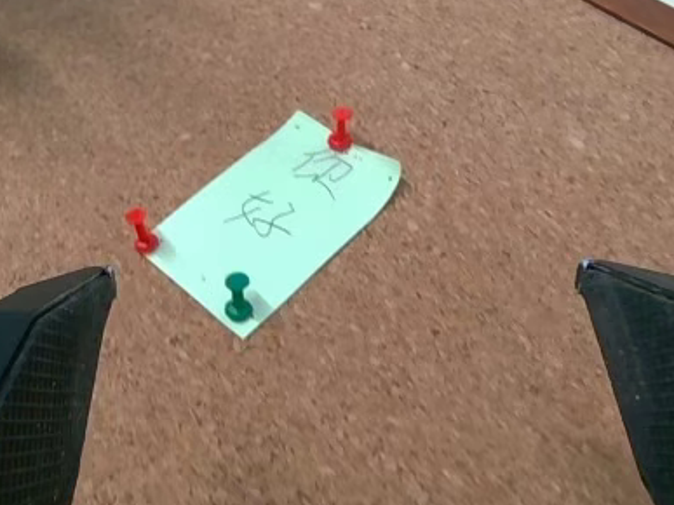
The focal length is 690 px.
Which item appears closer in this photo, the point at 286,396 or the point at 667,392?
the point at 667,392

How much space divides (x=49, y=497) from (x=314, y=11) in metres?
0.240

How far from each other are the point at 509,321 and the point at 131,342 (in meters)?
0.104

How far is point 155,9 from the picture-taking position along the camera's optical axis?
0.284 m

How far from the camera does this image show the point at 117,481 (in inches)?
6.50

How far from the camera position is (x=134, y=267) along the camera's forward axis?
20.4 centimetres

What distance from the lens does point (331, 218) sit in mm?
212

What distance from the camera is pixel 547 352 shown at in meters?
0.182

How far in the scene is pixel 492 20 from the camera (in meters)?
0.267

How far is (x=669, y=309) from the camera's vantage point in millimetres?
83

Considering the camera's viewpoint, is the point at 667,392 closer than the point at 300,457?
Yes

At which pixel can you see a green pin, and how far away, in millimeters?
(237,296), 192 millimeters

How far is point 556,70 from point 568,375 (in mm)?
121

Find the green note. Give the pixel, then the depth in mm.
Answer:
(274, 220), 212 mm

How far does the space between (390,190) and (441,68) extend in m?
0.063

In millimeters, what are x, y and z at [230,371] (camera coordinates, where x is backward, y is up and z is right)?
(-182, -32, -29)

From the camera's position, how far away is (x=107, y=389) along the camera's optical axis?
180 mm

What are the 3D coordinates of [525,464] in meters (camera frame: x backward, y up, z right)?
(-0.166, -0.050, 0.044)

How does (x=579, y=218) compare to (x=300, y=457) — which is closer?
(x=300, y=457)
